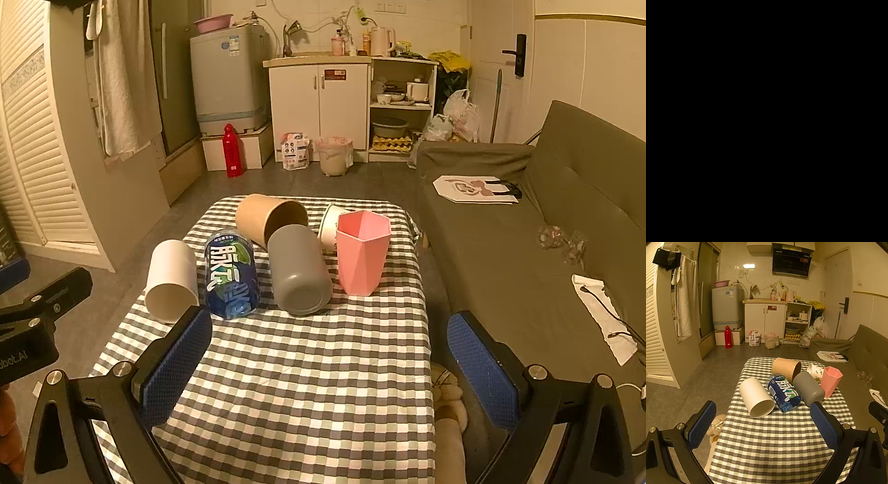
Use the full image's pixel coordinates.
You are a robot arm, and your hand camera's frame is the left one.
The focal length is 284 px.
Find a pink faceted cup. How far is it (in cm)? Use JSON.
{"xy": [360, 254], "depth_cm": 30.9}
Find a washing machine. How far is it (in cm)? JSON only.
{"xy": [225, 80], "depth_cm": 167.8}
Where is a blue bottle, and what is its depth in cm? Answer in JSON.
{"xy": [231, 280], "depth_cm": 29.1}
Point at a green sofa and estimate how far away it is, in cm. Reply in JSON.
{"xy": [492, 256], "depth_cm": 71.2}
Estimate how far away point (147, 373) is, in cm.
6.1
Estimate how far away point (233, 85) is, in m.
1.70
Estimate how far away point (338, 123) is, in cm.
194.0
